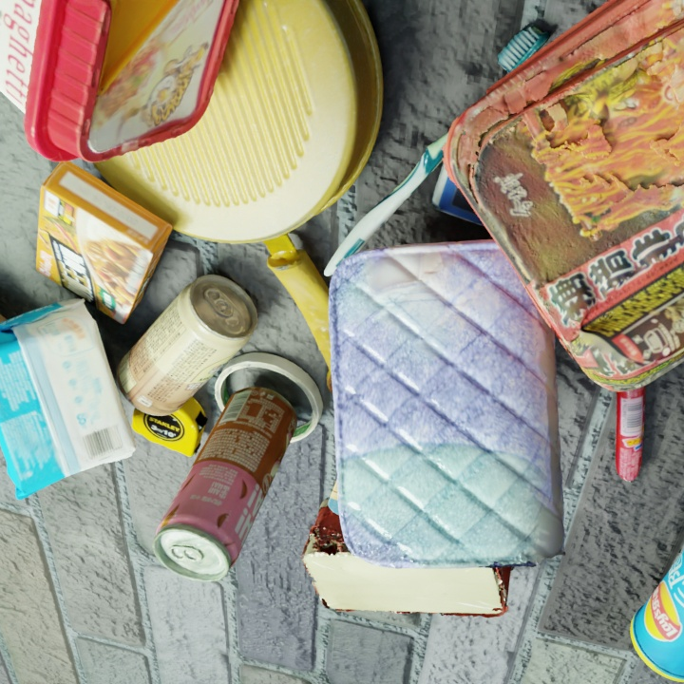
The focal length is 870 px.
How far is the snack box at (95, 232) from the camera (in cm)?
58.8
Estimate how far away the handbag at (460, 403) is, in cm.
53.1
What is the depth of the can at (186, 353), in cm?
64.6
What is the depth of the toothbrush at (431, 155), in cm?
50.7
